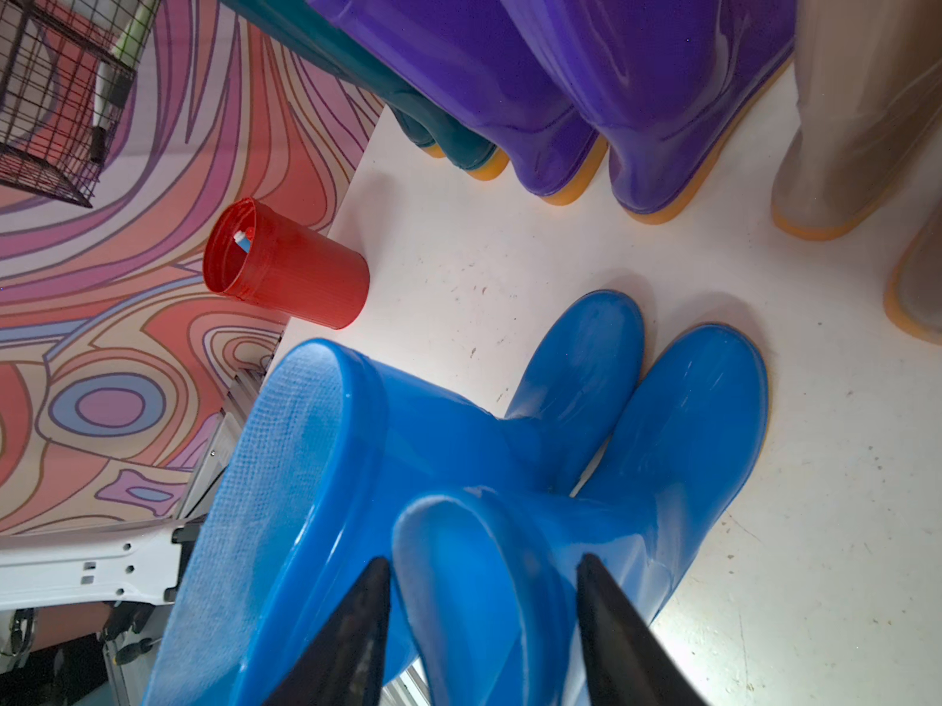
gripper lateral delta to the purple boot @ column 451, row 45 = left by 2.1 cm
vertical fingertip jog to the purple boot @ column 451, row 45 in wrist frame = up by 13.3 cm
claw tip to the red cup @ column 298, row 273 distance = 43.2 cm
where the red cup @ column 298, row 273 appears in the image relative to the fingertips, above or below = above
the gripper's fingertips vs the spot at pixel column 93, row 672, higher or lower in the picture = higher
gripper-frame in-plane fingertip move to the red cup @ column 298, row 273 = left by 21.4 cm and down by 3.7 cm
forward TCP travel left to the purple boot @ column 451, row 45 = 21.2 cm
